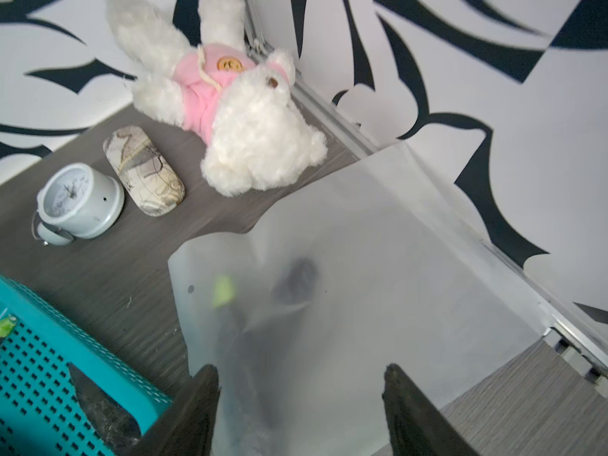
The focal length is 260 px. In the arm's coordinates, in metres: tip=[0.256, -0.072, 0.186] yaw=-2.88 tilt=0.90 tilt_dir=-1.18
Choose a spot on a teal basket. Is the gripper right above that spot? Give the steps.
Teal basket: at (20, 407)
Spot straight below the gripper: (337, 362)
Offset right in the picture ≈ -0.340 m
Offset up in the picture ≈ -0.046 m
Picture right, in the arm's axes = (cos(yaw), sin(yaw)) = (cos(-2.88), sin(-2.88)) = (-0.966, -0.259)
Picture up, in the arm's axes = (-sin(yaw), cos(yaw)) = (0.259, -0.966)
Move = offset right × picture right + offset up × picture up = -0.340 × (-0.966, -0.259) + (-0.046) × (0.259, -0.966) = (0.317, 0.132) m
Goal = tip + move = (0.256, -0.072) + (0.317, 0.132) = (0.573, 0.060) m
Distance to move = √(0.317² + 0.132²) = 0.343 m
Lined up (within 0.02 m)? 0.343 ≥ 0.02, so no
